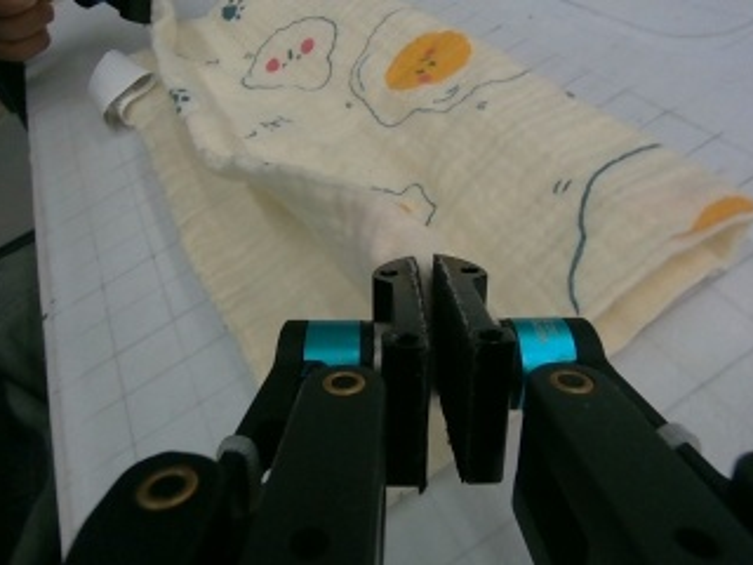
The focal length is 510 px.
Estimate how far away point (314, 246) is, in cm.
18.2
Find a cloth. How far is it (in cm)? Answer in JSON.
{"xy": [358, 144], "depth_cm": 21.0}
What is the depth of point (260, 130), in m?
0.23
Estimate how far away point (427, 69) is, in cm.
21.7
